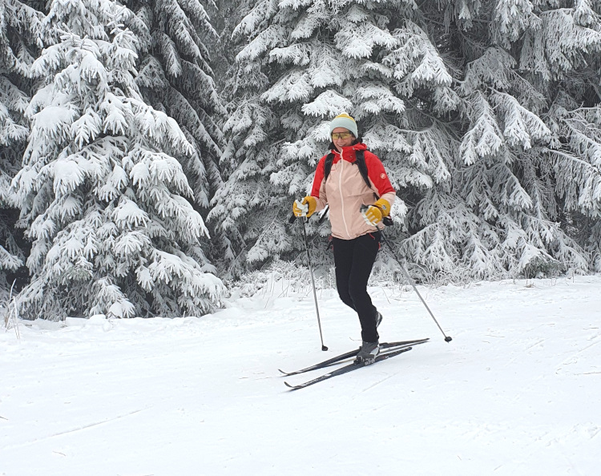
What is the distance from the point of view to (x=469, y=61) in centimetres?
1169

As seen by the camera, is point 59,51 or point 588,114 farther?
point 588,114

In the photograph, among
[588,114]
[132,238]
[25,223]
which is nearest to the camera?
[132,238]

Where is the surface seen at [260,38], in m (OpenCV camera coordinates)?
(-0.86, -4.21, 10.89)

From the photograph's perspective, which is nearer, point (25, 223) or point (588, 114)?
point (25, 223)

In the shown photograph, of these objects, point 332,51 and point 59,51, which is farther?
point 332,51

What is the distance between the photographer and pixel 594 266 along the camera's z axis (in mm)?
10875

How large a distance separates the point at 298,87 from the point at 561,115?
5678 mm

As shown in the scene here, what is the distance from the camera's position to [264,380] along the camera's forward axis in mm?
4062

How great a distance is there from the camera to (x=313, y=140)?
32.2 ft

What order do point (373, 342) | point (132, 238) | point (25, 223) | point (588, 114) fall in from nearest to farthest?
point (373, 342), point (132, 238), point (25, 223), point (588, 114)

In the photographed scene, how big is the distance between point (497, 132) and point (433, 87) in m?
1.54

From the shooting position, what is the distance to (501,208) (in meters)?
11.0

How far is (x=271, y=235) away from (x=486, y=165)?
4.95 metres

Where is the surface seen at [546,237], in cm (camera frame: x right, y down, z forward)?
(494, -1, 1035)

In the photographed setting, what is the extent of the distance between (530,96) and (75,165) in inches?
351

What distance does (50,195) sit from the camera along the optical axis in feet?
26.5

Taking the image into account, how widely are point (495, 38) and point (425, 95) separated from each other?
5.83 feet

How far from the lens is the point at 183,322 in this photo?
698 centimetres

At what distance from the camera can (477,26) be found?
37.9 feet

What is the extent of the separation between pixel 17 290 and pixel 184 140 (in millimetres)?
5928

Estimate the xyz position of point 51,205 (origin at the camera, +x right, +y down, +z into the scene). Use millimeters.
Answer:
(-3822, -498, 7906)

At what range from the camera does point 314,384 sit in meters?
3.83
